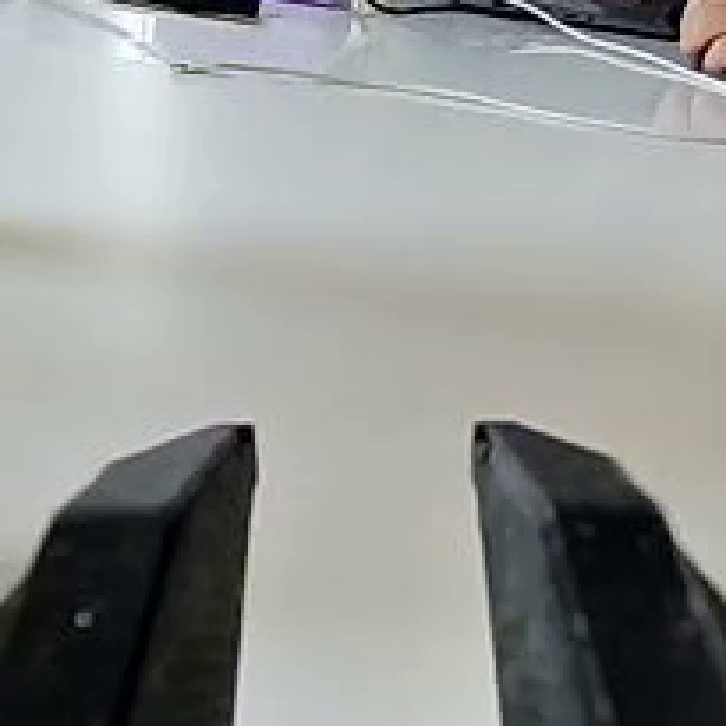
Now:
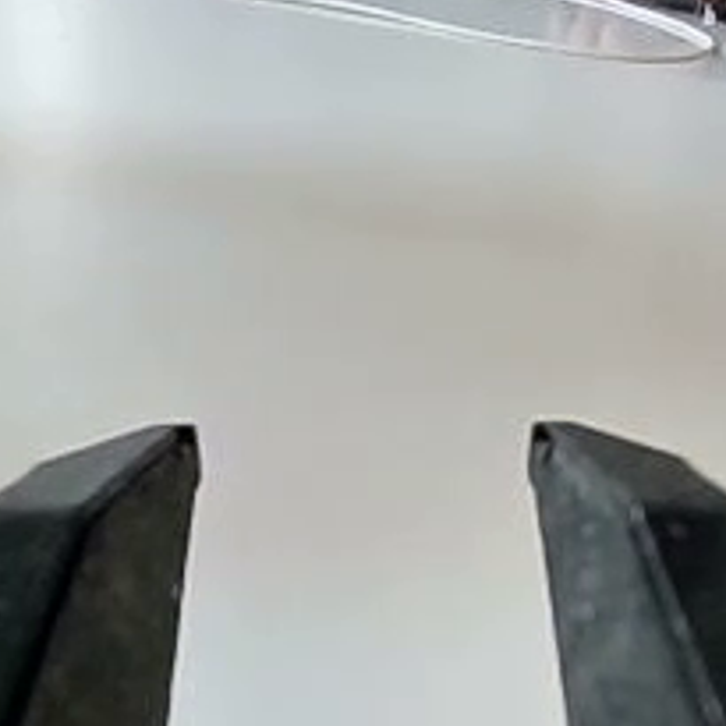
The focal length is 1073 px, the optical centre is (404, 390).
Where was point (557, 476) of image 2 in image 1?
on the gripper
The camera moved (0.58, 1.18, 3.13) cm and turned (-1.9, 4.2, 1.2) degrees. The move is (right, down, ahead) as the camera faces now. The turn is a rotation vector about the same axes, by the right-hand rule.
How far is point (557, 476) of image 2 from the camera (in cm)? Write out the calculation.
In image 1: it moves with the camera, so can't triangulate
Depth ≈ 9.3 cm
